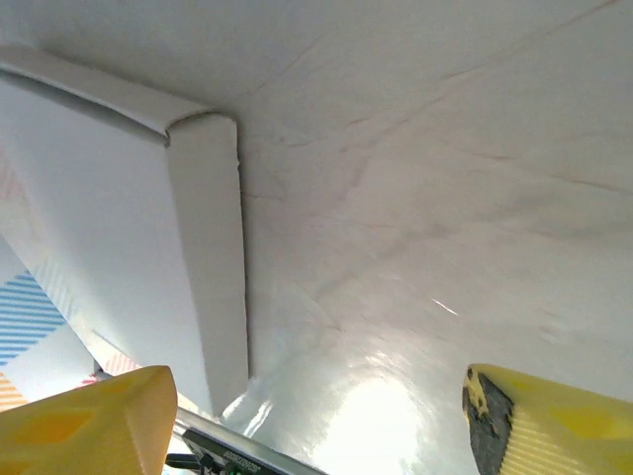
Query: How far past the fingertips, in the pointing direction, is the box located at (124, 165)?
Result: 78 millimetres.
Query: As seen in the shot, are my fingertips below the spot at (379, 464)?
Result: No.
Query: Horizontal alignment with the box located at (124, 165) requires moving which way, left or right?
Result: Left.
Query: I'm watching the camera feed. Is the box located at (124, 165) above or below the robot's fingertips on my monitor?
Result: Above.
